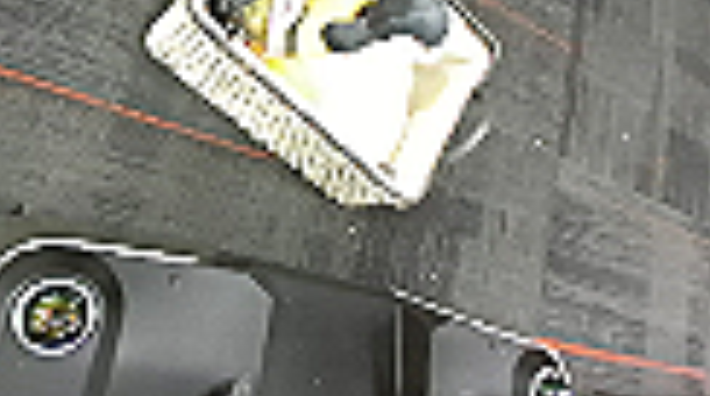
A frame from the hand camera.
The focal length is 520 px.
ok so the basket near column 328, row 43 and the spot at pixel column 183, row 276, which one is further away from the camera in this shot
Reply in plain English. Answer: Farther: the basket near column 328, row 43
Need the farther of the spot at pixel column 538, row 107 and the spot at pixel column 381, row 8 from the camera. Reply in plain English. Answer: The spot at pixel column 538, row 107 is more distant.
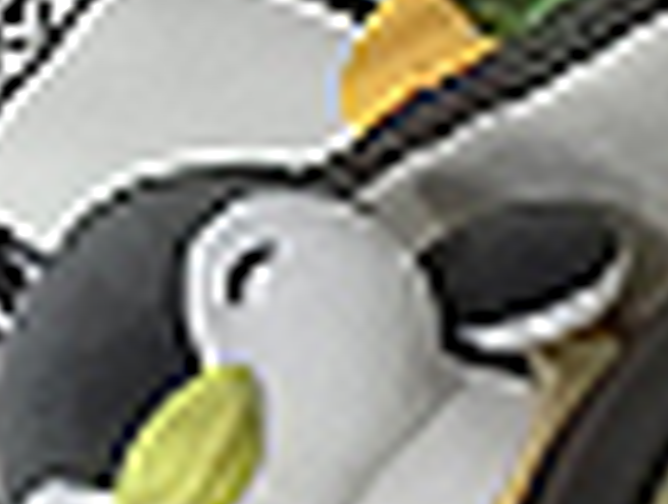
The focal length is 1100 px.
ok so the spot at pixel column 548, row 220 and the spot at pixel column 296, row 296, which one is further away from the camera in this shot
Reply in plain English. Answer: Farther: the spot at pixel column 548, row 220
